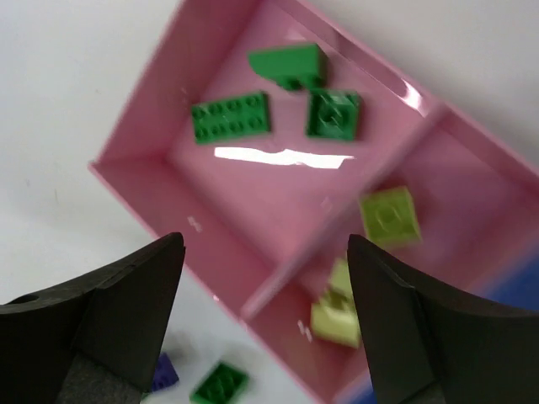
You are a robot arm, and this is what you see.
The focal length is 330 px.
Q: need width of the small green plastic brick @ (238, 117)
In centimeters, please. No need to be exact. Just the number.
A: 3
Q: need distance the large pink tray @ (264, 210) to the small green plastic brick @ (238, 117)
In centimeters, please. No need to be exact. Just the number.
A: 7
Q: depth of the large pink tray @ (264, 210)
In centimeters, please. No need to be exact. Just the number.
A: 26
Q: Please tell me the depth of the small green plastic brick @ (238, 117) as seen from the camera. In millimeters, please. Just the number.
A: 250
